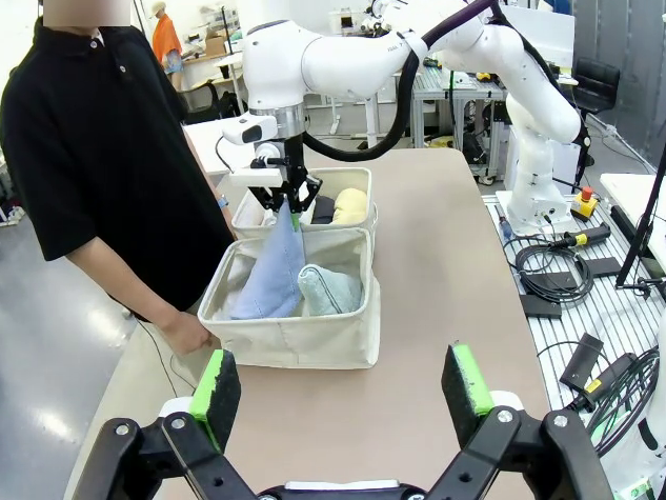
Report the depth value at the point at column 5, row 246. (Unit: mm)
2914 mm
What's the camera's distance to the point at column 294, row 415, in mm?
566 mm
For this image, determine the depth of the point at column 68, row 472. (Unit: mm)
1257 mm
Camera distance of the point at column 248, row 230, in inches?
29.2 in
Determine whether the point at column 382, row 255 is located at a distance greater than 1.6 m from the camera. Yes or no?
no
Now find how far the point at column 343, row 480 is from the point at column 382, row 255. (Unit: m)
0.487 m
